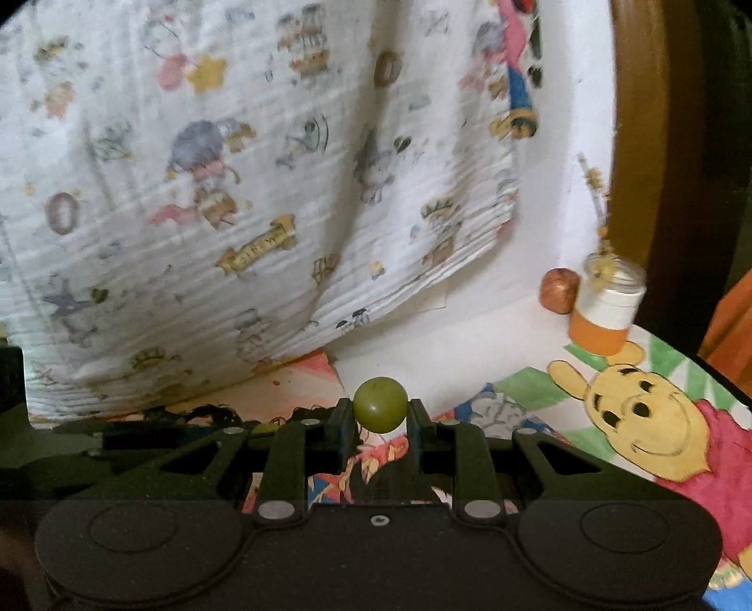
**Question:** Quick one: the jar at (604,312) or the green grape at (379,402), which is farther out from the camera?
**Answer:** the jar

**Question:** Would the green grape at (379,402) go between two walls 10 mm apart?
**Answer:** no

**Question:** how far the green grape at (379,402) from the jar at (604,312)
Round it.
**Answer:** 32 cm

